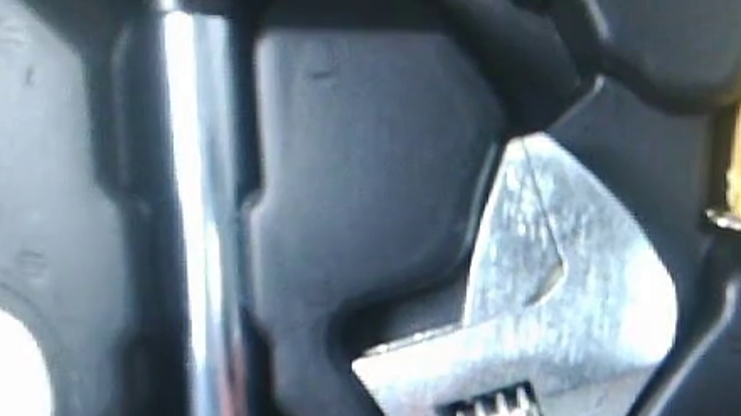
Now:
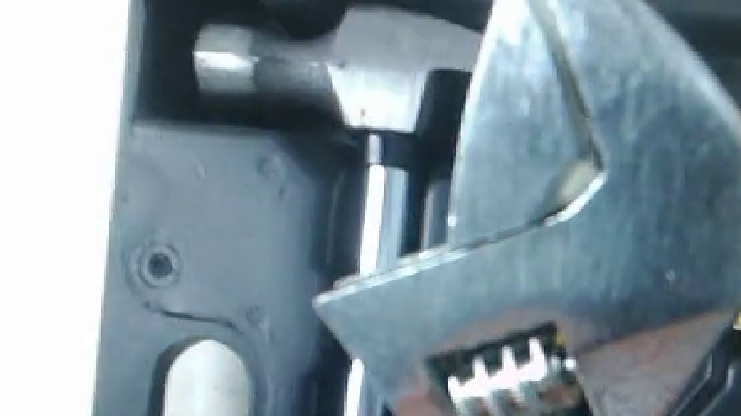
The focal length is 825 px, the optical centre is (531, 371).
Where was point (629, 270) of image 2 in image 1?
moved
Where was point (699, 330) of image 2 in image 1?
moved
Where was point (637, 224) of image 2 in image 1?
moved
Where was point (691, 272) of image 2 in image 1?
moved
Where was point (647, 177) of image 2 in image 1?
moved
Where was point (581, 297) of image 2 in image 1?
moved
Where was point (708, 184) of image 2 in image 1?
moved
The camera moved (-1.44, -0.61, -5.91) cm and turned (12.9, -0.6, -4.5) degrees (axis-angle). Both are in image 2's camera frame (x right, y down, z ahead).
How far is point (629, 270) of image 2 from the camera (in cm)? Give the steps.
Match in image 1: it moved, so can't triangulate
Estimated depth: about 9.2 cm
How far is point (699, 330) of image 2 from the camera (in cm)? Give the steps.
Match in image 1: it moved, so can't triangulate
Estimated depth: about 9.4 cm
